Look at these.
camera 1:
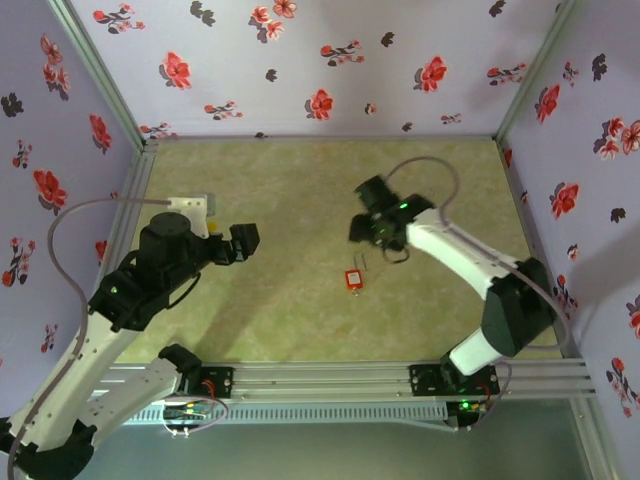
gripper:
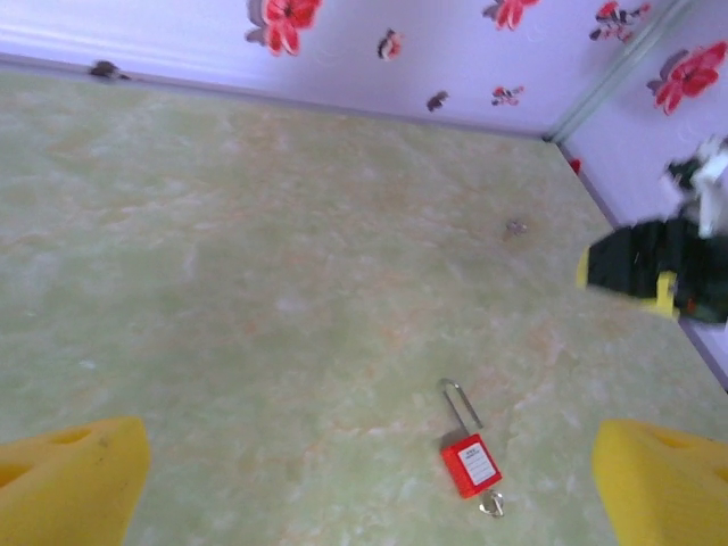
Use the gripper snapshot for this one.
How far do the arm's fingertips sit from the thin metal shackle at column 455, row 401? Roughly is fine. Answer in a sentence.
I'd put it at 39 cm.
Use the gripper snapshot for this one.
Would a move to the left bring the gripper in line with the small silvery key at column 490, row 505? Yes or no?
no
